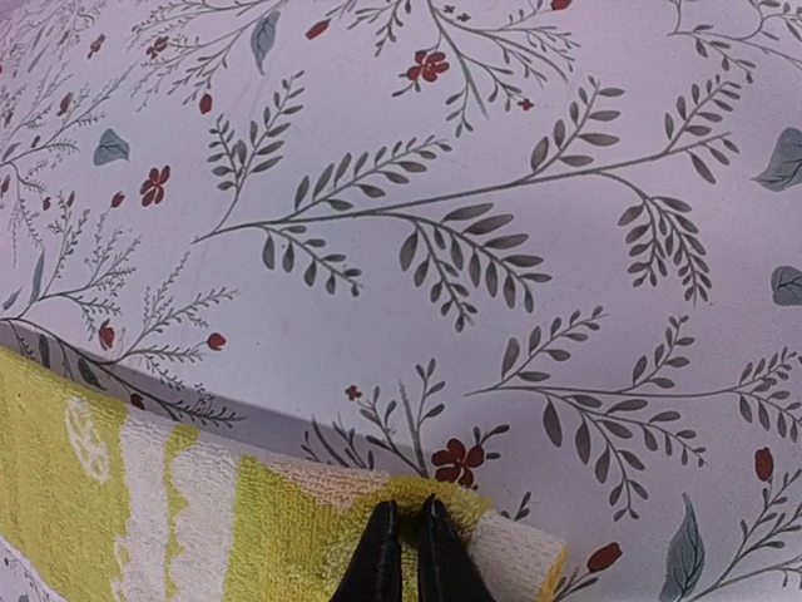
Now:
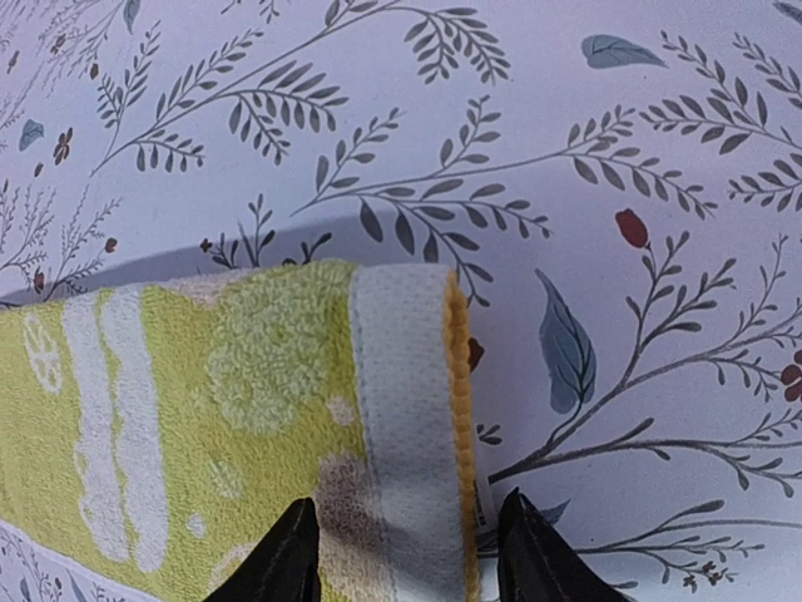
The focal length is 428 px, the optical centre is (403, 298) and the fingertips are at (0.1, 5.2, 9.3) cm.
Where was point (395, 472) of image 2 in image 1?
out of view
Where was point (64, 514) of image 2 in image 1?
[89, 580]
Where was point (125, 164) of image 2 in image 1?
[246, 250]
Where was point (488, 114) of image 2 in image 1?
[683, 337]
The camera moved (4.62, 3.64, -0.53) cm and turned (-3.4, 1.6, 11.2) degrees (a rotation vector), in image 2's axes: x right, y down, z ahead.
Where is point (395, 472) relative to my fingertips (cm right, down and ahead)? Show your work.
Same point in image 1: out of view, so can't triangulate
Depth ≈ 8.6 cm
Right of the camera ≈ -0.2 cm
Down from the camera ≈ 3.7 cm
Offset = (right, down, depth) - fingertips = (-0.2, 3.7, 8.6) - (0.1, 5.2, 9.3) = (-0.3, -1.5, -0.7) cm
Between the fingers? maybe
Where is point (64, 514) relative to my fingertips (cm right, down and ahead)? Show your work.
Same point in image 1: (89, 580)
Lens distortion: too large to triangulate
Depth ≈ 12.9 cm
Right of the camera ≈ -14.8 cm
Down from the camera ≈ 9.5 cm
Offset = (right, down, depth) - fingertips = (-14.8, 9.5, 12.9) - (0.1, 5.2, 9.3) = (-14.9, 4.3, 3.6) cm
Between the fingers? no
